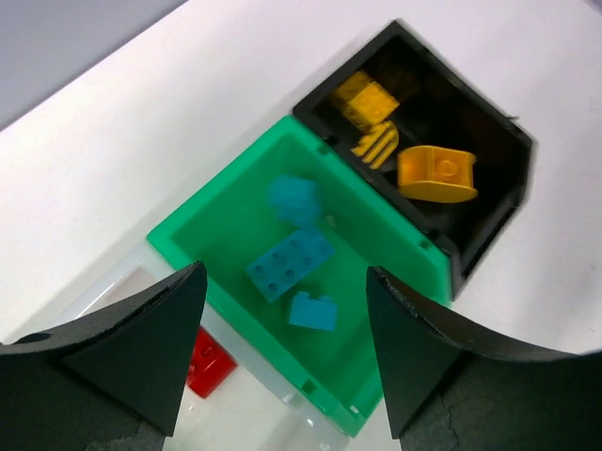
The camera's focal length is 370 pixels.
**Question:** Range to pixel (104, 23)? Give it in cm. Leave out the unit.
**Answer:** 28.8

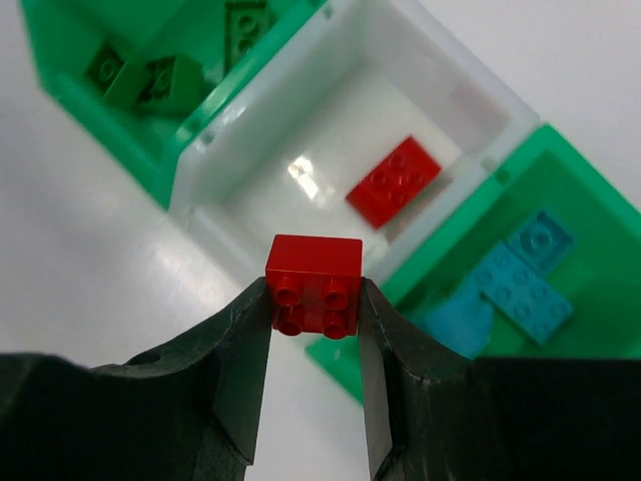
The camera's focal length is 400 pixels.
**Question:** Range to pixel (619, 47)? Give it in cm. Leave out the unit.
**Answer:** 26.9

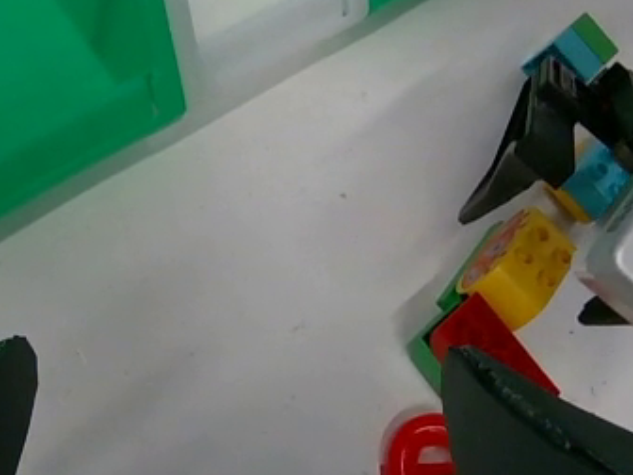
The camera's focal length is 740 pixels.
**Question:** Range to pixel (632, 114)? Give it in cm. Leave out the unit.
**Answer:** 29.7

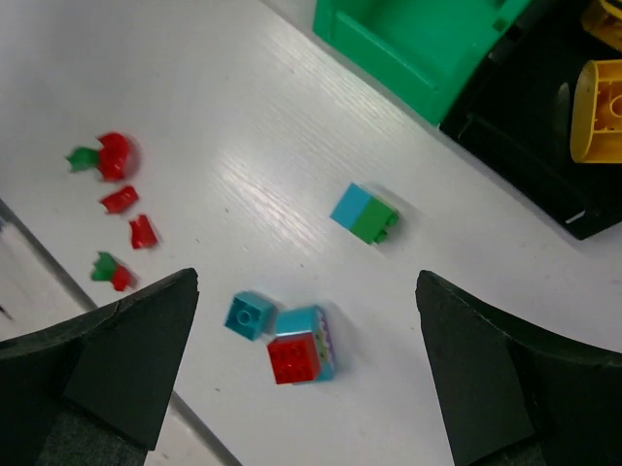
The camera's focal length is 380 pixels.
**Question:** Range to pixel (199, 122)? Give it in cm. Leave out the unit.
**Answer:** 36.0

